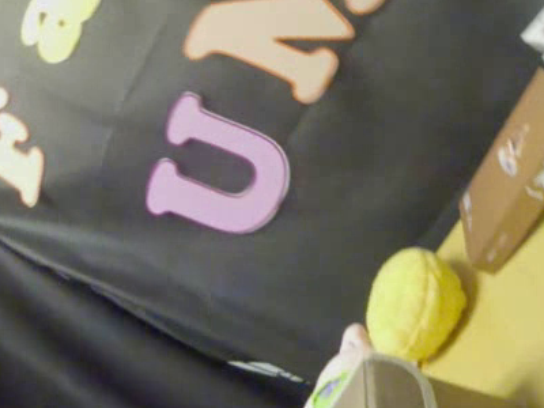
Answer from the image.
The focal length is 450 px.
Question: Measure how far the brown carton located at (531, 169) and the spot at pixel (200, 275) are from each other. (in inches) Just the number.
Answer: 34.4

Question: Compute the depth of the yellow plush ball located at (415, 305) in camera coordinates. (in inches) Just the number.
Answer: 20.4

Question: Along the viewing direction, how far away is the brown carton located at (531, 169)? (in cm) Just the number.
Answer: 44.4

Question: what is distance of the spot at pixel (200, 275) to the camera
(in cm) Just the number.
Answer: 113.4

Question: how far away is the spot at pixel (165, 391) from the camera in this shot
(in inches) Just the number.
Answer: 37.6

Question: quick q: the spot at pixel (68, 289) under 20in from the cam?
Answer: No

